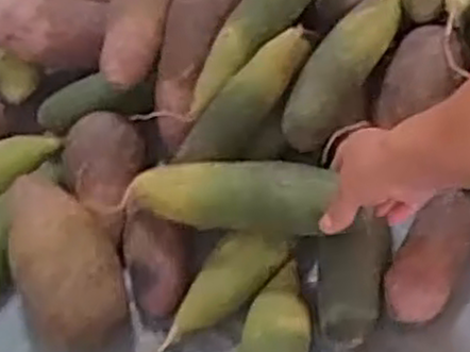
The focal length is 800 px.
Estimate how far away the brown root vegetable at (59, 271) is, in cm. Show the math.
Edges: (35, 172), (90, 348)
Physical size ~ 15.9 cm
Apparent size = sqrt((90 - 35)**2 + (348 - 172)**2) = 184 px
Depth = focal length * physical size / apparent size = 800 * 15.9 / 184 = 69.1 cm
